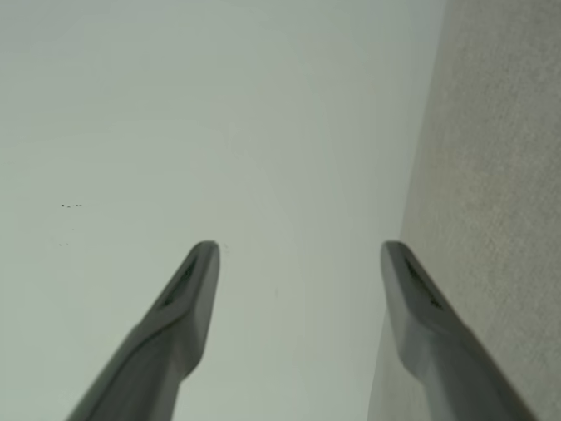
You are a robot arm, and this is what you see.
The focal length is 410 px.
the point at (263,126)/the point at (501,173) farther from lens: the point at (263,126)
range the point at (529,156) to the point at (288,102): 419 mm
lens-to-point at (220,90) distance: 584 mm
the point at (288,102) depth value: 589 mm
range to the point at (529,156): 207 mm
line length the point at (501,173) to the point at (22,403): 1215 mm
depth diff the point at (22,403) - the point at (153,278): 231 mm
